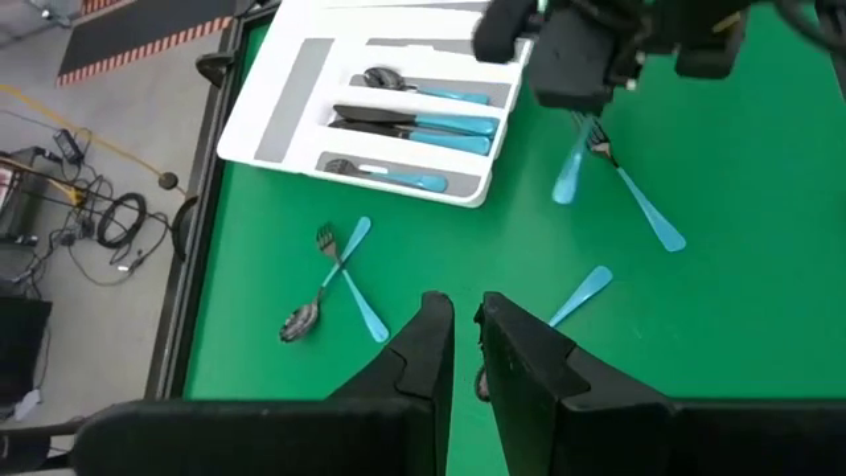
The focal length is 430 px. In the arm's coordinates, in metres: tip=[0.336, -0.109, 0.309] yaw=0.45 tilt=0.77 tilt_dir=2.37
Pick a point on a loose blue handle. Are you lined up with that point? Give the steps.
Loose blue handle: pixel (580, 294)
Going straight down, the gripper lands at: (551, 380)
Offset right in the picture ≈ 0.035 m
Offset up in the picture ≈ 0.074 m
Picture right, in the arm's axes = (cos(yaw), sin(yaw)) = (cos(0.45), sin(0.45)) = (0.900, 0.435)
Picture up, in the arm's axes = (-sin(yaw), cos(yaw)) = (-0.435, 0.900)
Move = offset right × picture right + offset up × picture up = 0.035 × (0.900, 0.435) + 0.074 × (-0.435, 0.900) = (-0.001, 0.082) m
Goal = tip + move = (0.336, -0.109) + (-0.001, 0.082) = (0.335, -0.027) m
Distance to move = √((-0.001)² + 0.082²) = 0.082 m
Lined up (within 0.02 m)? 0.082 ≥ 0.02, so no
